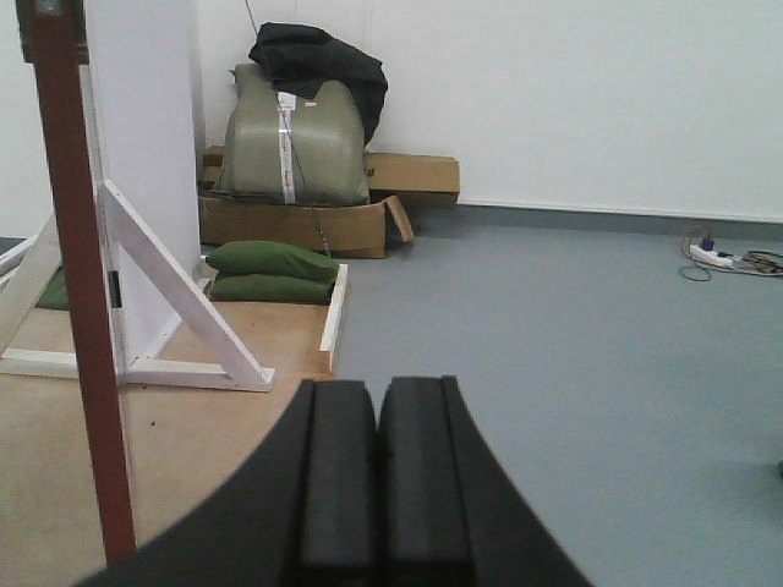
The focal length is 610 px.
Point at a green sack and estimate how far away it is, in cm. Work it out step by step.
Location: (240, 257)
Opposite edges: (210, 253), (338, 266)
Size in pixels = √((338 − 210)² + (266 − 253)²) = 129 px
Real size ≈ 45.3 cm
Distance = focal length × real size ÷ size in pixels = 610 × 45.3 ÷ 129 = 214.2 cm
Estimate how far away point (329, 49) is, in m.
2.617
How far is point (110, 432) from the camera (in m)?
0.781
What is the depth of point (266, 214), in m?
2.546
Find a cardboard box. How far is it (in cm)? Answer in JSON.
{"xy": [355, 229], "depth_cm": 256.2}
